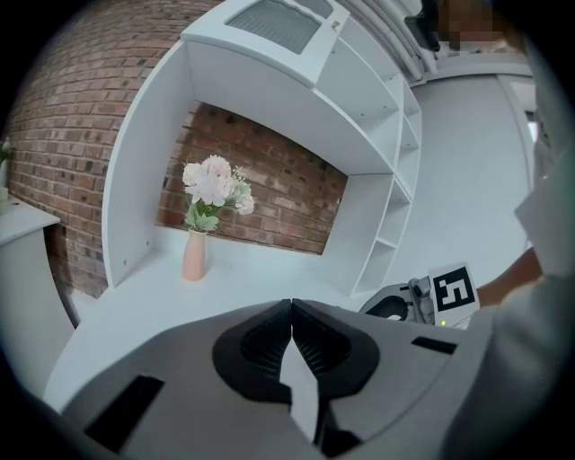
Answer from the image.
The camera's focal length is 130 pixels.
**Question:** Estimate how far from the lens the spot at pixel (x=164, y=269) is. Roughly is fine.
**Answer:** approximately 28cm

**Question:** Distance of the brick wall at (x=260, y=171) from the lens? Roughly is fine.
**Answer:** approximately 51cm

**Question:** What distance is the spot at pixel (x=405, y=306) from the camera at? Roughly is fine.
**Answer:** approximately 17cm

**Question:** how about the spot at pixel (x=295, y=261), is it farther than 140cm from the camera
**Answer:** no

